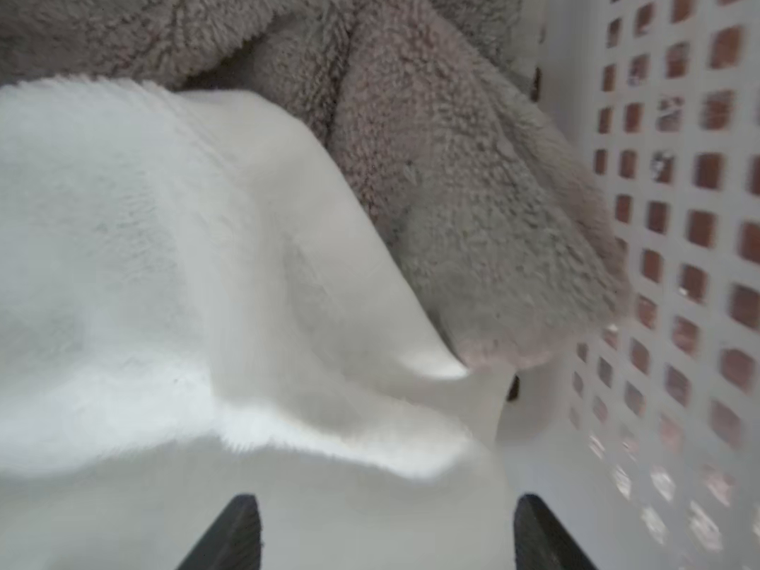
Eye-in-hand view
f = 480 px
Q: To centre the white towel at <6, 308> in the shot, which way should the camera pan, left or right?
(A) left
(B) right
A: A
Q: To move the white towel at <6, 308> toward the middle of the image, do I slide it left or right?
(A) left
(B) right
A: B
